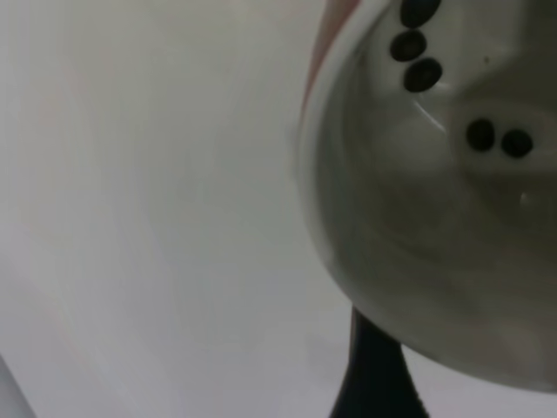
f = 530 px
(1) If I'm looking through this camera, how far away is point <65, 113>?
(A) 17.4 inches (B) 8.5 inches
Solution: (B) 8.5 inches
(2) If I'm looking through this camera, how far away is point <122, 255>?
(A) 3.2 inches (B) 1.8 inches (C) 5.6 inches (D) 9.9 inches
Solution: (D) 9.9 inches
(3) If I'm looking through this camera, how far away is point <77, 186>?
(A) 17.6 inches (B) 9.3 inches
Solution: (B) 9.3 inches
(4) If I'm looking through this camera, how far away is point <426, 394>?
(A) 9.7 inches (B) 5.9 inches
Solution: (A) 9.7 inches
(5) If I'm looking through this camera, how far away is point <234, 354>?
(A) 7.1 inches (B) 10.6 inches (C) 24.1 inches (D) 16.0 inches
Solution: (B) 10.6 inches
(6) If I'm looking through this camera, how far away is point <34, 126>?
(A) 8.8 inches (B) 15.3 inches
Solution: (A) 8.8 inches
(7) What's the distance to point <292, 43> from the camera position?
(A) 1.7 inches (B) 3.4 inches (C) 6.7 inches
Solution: (C) 6.7 inches
